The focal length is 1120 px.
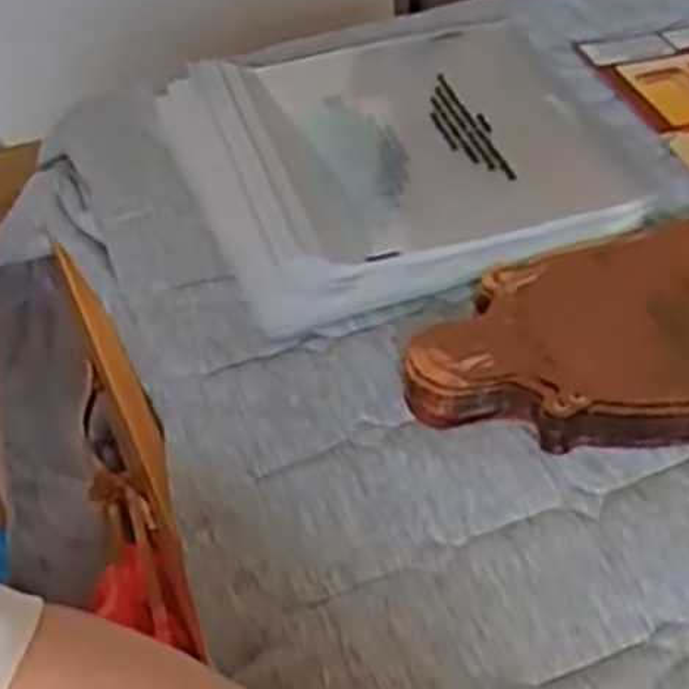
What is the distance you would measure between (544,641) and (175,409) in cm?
19.7

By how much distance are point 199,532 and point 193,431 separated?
46 millimetres

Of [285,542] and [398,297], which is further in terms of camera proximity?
[398,297]

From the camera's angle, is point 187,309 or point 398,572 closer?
point 398,572

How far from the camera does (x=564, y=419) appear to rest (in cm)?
46.5

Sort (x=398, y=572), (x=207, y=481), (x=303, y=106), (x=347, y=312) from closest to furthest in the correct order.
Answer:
(x=398, y=572)
(x=207, y=481)
(x=347, y=312)
(x=303, y=106)

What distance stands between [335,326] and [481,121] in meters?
0.17

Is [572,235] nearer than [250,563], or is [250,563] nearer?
[250,563]

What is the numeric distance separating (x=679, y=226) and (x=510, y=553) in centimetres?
22.0

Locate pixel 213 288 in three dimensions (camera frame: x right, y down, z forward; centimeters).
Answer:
(-6.3, -2.7, 54.6)

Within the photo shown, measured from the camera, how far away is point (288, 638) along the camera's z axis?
421 mm

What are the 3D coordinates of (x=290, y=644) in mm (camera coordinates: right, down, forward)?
(-20, 110, 419)

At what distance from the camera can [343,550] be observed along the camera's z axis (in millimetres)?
435

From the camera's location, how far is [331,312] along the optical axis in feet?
1.72

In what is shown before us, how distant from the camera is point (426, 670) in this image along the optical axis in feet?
1.29

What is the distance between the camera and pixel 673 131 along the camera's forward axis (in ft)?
2.07

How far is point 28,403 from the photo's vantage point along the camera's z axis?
0.80m

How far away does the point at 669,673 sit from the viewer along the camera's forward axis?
39.0 centimetres

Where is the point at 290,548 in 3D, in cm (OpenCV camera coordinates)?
(-2.1, 7.9, 44.2)

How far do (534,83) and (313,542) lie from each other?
33.4cm

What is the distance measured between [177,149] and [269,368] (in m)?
0.16

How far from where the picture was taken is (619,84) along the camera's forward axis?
0.68 meters

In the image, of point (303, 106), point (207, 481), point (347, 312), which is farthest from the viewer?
point (303, 106)
